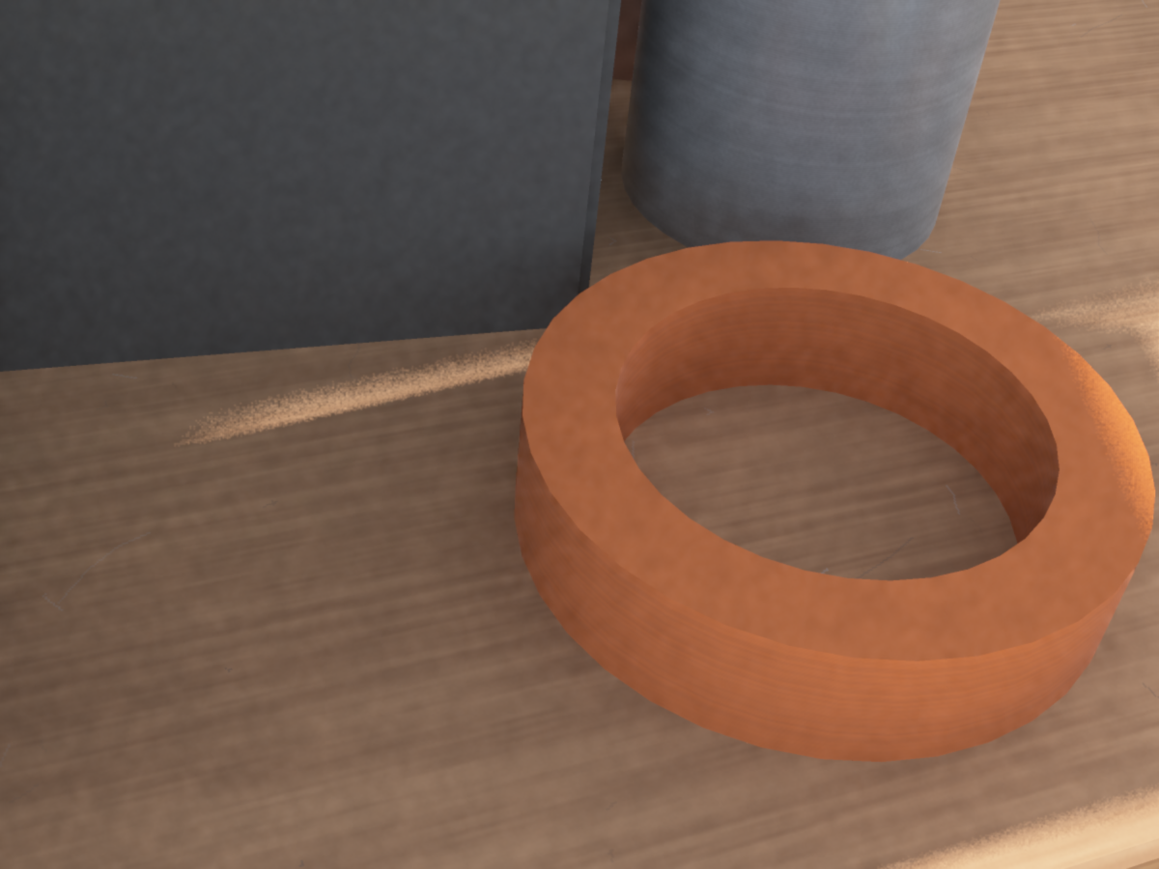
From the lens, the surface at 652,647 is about 22.7 cm away.
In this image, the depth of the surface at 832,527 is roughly 26.8 cm.
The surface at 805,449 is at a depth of 28.4 cm.
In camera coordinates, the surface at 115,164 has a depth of 25.8 cm.
